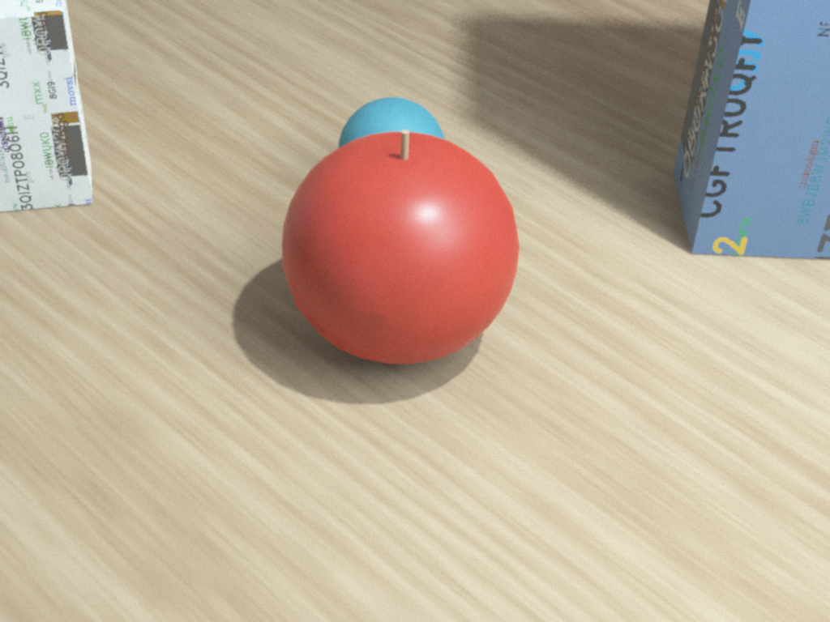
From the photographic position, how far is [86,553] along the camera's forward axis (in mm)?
388

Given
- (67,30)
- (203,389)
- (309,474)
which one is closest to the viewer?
(309,474)

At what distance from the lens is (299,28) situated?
626 mm

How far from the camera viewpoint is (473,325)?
1.395ft

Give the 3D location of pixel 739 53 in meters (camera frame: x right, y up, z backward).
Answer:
(0.112, 0.089, -0.447)

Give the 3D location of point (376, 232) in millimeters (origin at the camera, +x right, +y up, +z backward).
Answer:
(-12, 24, -405)

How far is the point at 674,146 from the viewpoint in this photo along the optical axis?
0.56 m

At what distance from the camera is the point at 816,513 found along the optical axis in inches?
16.18

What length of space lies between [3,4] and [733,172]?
0.27 m

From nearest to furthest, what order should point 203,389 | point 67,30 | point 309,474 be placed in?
point 309,474 < point 203,389 < point 67,30

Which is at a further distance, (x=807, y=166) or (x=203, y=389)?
(x=807, y=166)

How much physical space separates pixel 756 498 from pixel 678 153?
177mm

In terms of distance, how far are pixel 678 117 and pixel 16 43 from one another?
0.28 metres

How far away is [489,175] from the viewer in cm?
43.2

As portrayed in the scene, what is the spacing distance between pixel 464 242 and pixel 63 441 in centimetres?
14.5

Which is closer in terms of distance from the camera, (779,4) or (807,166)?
(779,4)

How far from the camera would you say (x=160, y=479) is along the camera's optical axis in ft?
1.35

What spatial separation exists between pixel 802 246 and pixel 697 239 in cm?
4.1

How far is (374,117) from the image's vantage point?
49.7cm

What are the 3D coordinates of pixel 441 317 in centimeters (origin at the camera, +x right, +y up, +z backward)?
(0.8, -0.2, -41.4)

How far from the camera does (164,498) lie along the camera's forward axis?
40.5 centimetres

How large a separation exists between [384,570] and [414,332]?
7.6 cm
